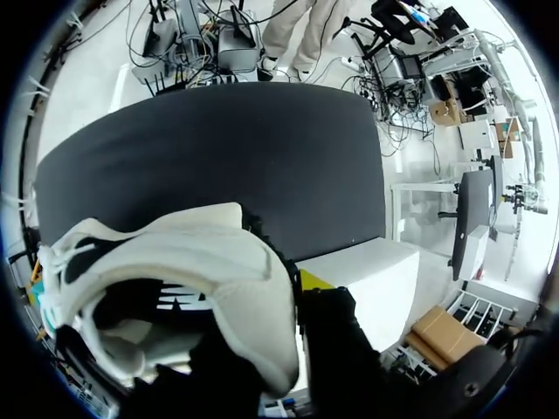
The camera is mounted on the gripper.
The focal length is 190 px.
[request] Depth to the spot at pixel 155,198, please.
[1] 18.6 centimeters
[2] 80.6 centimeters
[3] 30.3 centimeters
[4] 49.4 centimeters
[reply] 3
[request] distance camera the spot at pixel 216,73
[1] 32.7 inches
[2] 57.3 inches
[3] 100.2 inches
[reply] 1
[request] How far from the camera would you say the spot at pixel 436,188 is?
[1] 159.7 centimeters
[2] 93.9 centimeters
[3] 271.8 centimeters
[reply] 2
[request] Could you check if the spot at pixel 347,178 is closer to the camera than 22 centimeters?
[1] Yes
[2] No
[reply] 2
